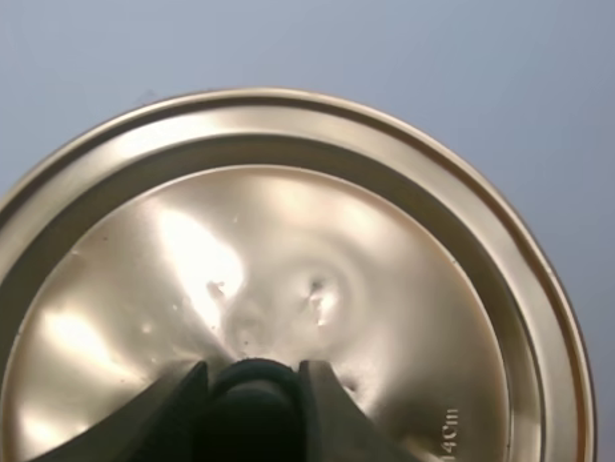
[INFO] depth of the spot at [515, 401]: 0.14m
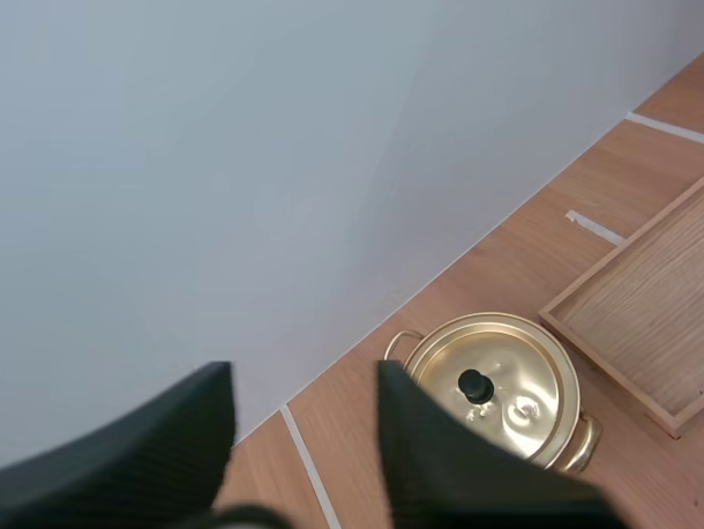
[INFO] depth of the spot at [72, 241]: 0.37m
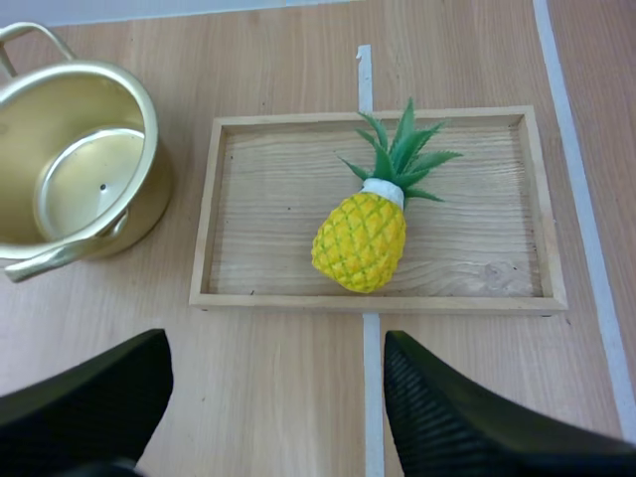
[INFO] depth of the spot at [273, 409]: 0.27m
